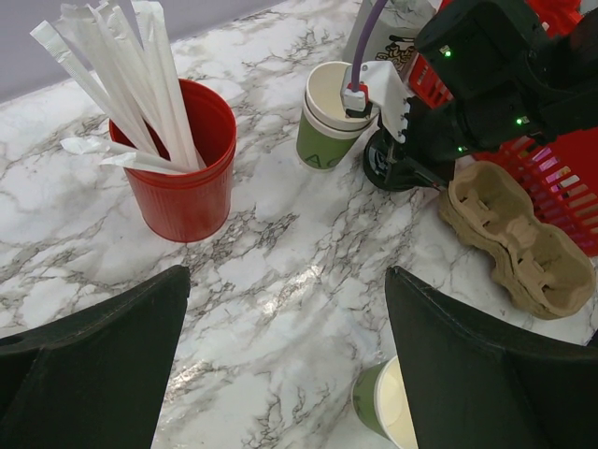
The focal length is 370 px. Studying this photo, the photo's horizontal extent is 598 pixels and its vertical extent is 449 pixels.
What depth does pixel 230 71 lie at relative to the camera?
1.797 feet

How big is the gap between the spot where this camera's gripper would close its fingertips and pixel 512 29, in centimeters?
24.5

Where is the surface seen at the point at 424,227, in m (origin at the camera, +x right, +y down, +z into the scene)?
(0.172, -0.002, 0.512)

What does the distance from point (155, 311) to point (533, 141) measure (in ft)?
1.721

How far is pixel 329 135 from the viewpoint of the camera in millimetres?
414

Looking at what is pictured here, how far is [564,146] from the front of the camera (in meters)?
0.449

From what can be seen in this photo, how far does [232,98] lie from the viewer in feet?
1.733

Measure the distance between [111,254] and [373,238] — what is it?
320mm

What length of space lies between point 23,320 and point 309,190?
351 mm

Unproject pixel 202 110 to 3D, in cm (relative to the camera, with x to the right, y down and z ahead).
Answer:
(-9.8, -11.6, 36.0)

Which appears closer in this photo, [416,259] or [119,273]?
[119,273]

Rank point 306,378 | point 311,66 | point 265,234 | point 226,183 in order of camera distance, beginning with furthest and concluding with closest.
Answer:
1. point 311,66
2. point 265,234
3. point 306,378
4. point 226,183

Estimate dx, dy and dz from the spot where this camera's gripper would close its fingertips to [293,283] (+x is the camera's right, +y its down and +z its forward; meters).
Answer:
(-0.003, 0.047, 0.292)

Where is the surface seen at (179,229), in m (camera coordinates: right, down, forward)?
(-0.132, 0.001, 0.397)

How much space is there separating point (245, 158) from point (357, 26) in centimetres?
26.5

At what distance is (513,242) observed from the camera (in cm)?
45.3

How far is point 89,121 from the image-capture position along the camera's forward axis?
46.7 centimetres

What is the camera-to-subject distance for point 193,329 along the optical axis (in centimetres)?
39.8

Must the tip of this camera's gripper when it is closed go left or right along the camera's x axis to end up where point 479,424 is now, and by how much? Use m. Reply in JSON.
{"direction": "right", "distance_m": 0.043}

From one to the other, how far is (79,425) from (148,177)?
10.04 inches

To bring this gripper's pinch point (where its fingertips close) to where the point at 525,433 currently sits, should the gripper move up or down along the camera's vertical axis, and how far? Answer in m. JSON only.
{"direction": "down", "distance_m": 0.016}

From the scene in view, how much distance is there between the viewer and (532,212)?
0.468 metres

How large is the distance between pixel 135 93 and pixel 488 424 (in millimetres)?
337

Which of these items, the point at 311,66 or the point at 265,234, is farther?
the point at 311,66

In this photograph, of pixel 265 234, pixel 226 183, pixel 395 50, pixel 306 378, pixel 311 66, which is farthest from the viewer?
pixel 311 66

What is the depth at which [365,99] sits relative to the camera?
329 millimetres

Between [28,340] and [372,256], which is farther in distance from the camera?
[372,256]
